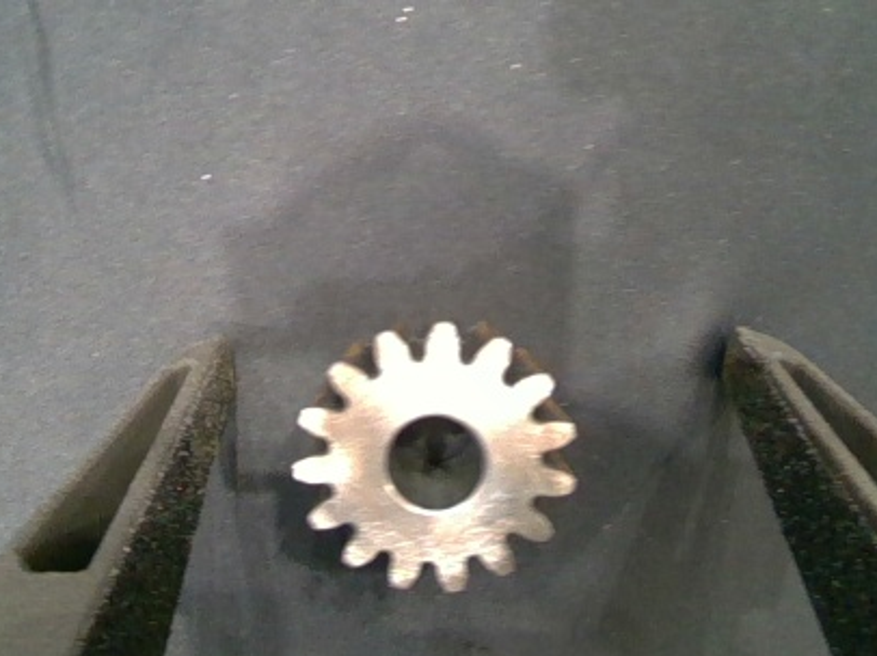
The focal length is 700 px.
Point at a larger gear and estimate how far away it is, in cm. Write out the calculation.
Location: (433, 389)
Edges: (435, 326), (435, 568)
Span in the image = 568 - 326 = 242 px
Real span ≈ 3.7 cm
Depth = focal length × real span / span in the image = 700 × 3.7 / 242 = 10.7 cm
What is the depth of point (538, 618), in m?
0.136
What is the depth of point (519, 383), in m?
0.101
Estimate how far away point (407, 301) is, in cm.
12.4
